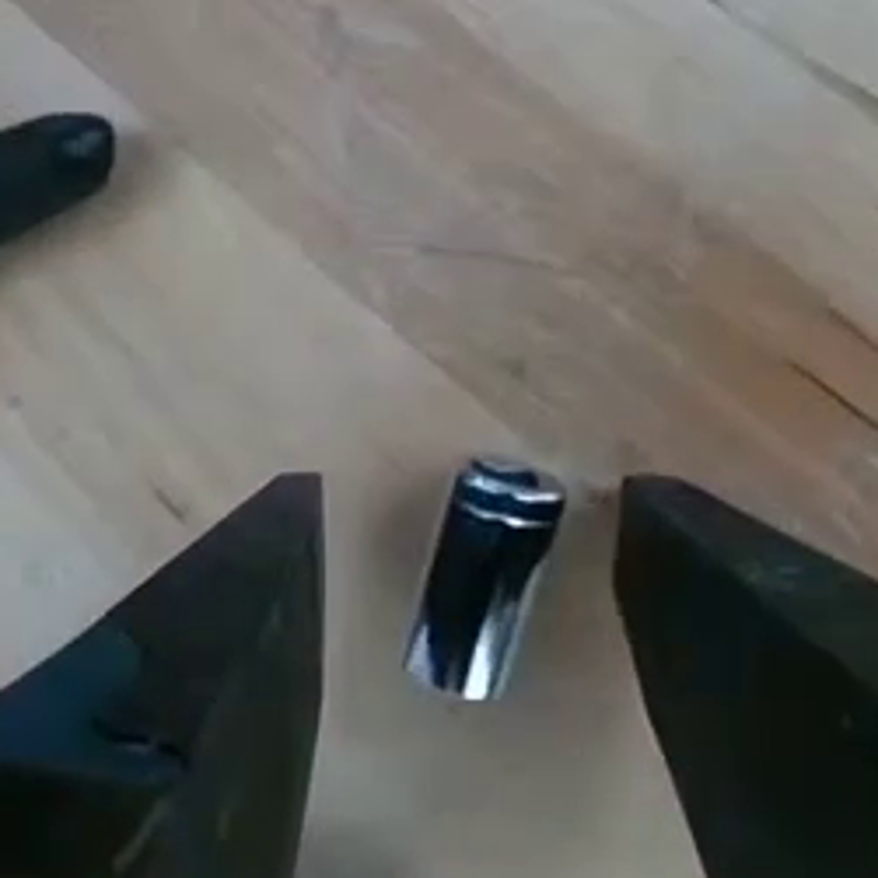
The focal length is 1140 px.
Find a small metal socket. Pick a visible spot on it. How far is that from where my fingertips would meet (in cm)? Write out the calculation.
Where the fingertips would meet: at (484, 519), depth: about 10.9 cm
Small metal socket: at (484, 578), depth: about 10.9 cm
Forward = object depth - fingertip depth = 10.9 - 10.9 = 0.0 cm
Right of the fingertips: about 0.0 cm
Down from the fingertips: about 0.6 cm
Straight-line distance = sqrt(forward^2 + right^2 + down^2) = sqrt(0.0^2 + 0.0^2 + 0.6^2) = 0.6 cm
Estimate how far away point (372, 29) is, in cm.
11.6
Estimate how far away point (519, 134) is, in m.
0.112
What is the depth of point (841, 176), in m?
0.103
